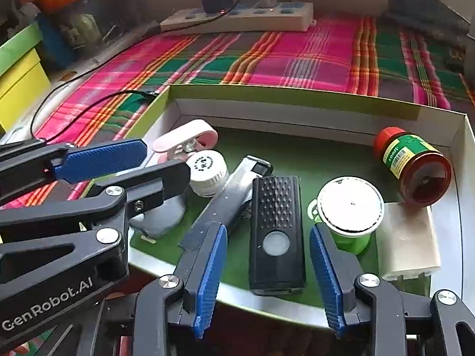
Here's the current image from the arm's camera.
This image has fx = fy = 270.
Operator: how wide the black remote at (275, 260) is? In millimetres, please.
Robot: It measures about 25mm.
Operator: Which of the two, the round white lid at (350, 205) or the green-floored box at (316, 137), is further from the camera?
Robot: It's the green-floored box.
